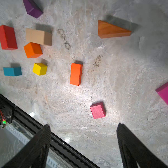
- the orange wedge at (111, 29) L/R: Right.
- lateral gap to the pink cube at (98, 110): 1.5 in to the right.
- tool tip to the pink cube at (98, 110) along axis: 4.4 in.
